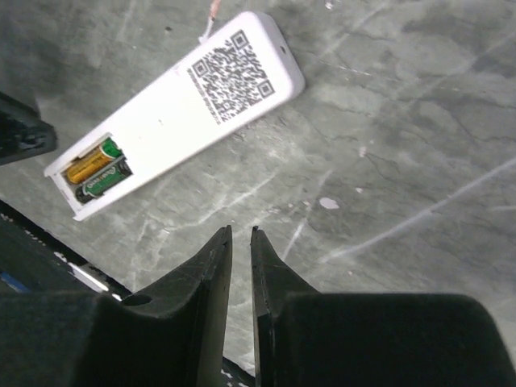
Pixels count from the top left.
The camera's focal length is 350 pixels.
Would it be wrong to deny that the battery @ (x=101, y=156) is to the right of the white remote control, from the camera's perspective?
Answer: no
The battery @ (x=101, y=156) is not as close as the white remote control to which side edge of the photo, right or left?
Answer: right
